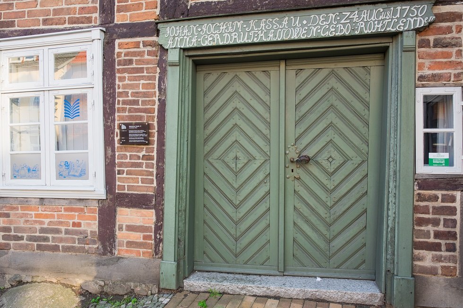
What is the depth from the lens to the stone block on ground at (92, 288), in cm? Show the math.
Edge pixels: (80, 285), (103, 288)
Actual size across the view ≈ 25.8 cm
Apparent size = √((103 − 80)² + (288 − 285)²) = 23 px
Focal length ≈ 320 px
Depth = focal length × actual size / apparent size = 320 × 25.8 / 23 = 359.0 cm
